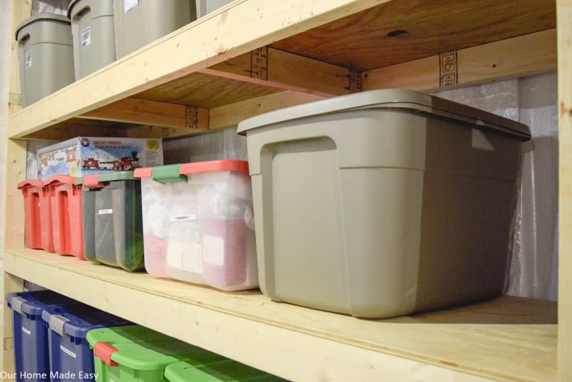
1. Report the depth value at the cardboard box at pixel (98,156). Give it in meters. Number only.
2.791
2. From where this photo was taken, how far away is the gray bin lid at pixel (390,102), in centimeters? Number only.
151.1
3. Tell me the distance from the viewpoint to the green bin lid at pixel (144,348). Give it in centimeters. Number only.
219.4
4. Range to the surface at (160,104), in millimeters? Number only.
2889
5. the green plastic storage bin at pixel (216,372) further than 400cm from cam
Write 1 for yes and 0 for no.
0
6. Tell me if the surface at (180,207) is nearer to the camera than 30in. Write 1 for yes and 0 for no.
0
